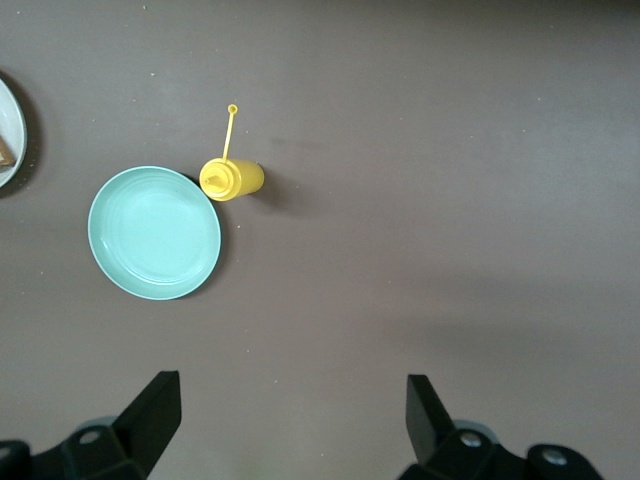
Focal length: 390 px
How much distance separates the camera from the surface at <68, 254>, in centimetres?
60.3 centimetres
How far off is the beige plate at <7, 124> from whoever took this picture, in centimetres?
56.4 centimetres
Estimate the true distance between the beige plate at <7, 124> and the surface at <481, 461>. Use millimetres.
724 millimetres
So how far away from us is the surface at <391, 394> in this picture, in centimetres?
61.8 centimetres
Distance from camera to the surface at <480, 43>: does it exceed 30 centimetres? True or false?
true
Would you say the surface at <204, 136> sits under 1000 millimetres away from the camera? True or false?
true
